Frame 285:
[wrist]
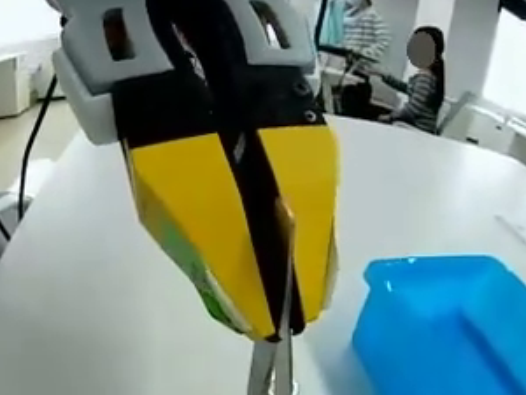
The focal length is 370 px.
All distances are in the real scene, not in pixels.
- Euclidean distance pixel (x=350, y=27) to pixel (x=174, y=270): 1.98 m
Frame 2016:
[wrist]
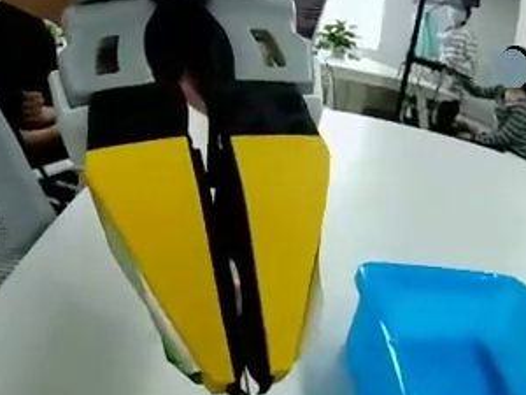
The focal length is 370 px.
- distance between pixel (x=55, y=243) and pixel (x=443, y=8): 2.05 m
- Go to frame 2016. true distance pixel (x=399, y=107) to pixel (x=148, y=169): 2.17 m
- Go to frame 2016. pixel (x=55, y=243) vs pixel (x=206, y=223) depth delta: 0.19 m
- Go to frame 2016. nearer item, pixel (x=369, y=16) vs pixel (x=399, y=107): pixel (x=399, y=107)
